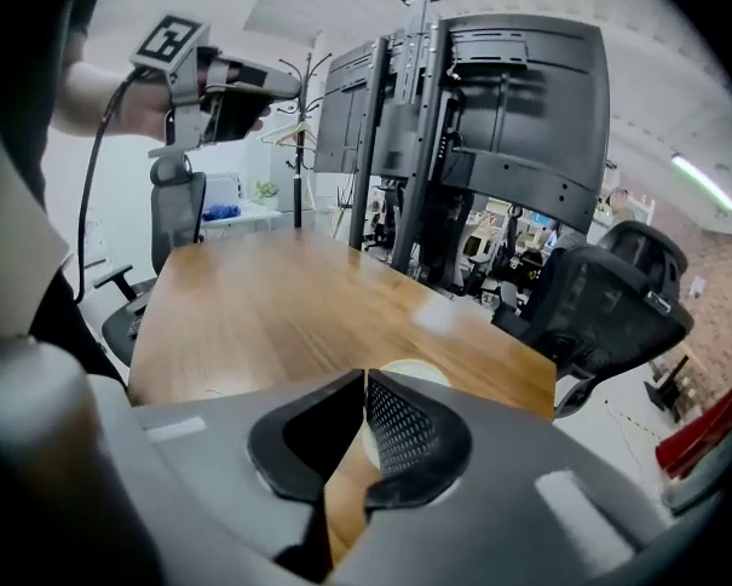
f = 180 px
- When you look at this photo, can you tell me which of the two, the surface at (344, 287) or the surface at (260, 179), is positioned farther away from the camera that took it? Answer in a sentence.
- The farther one is the surface at (260, 179).
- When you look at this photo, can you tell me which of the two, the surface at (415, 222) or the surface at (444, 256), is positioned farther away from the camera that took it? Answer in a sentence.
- The farther one is the surface at (444, 256).
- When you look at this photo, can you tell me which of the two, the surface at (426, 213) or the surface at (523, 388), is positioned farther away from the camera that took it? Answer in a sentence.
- The farther one is the surface at (426, 213).
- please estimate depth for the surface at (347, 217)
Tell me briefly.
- Estimated at 1867mm.
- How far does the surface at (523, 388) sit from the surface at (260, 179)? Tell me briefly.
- roughly 1804mm
